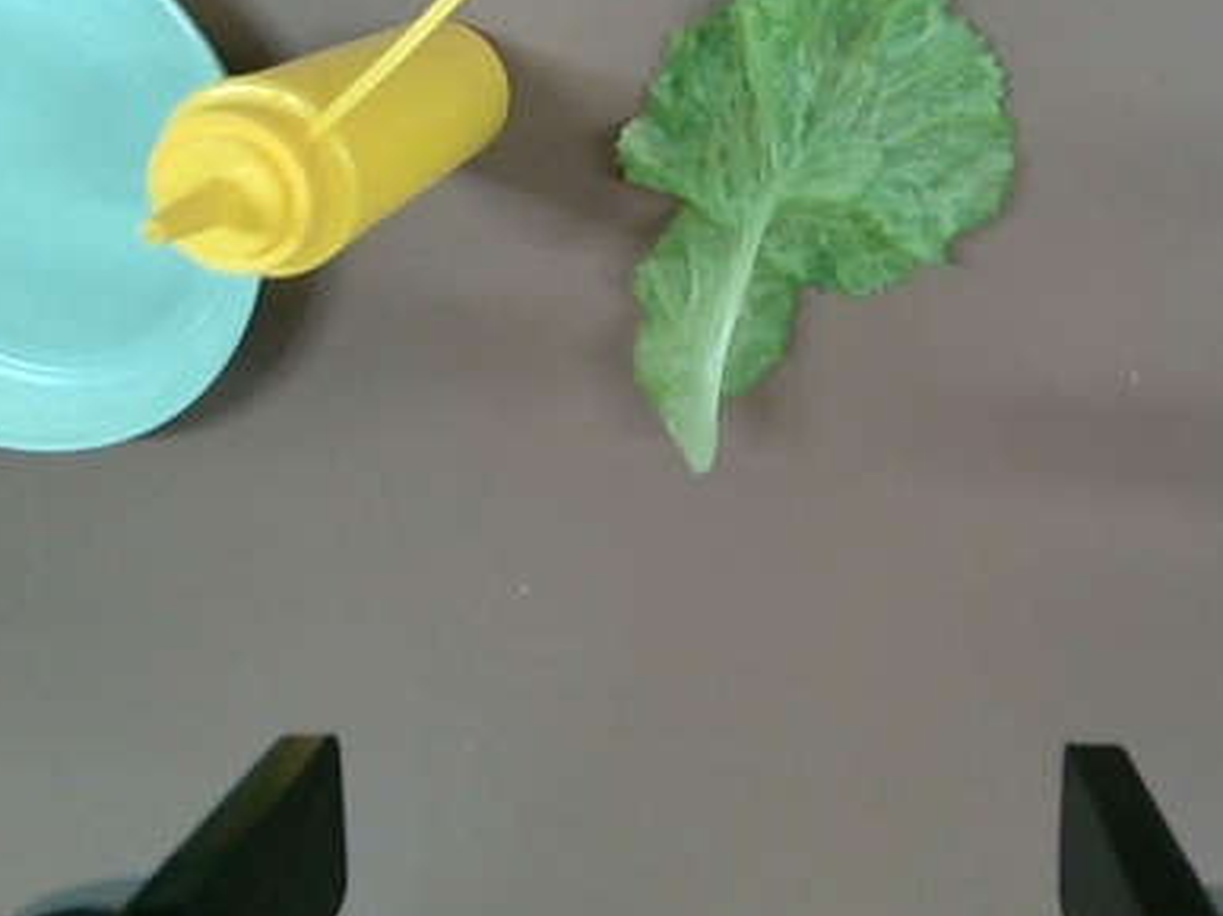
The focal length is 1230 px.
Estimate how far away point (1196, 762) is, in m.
0.479
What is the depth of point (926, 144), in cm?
39.3
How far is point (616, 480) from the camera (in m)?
0.459
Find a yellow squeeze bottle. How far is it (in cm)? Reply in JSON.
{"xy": [289, 160], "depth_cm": 26.8}
